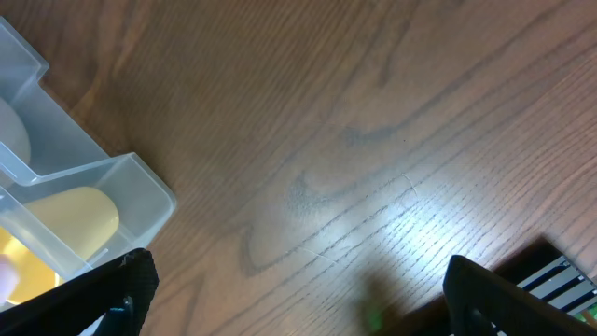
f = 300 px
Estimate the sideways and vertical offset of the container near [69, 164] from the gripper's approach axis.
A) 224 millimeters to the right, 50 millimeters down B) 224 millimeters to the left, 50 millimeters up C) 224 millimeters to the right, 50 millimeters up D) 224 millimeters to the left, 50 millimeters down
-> D
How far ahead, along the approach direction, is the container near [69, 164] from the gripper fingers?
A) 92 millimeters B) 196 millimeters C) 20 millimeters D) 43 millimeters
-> B
